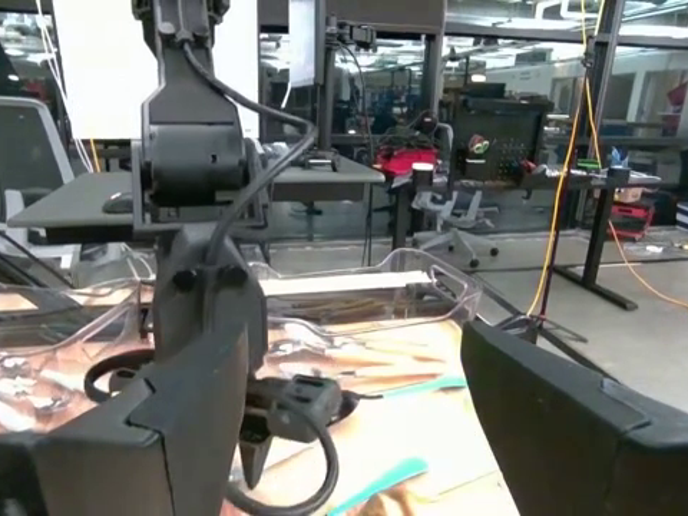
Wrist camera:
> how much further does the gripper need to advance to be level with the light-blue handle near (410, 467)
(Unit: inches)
The approach-axis offset between the TCP and the light-blue handle near (410, 467) is 8.4 in.
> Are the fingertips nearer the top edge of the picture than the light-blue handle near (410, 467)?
Yes.
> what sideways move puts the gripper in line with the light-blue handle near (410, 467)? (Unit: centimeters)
The lateral offset of the light-blue handle near (410, 467) from the gripper fingertips is 6.5 cm right.
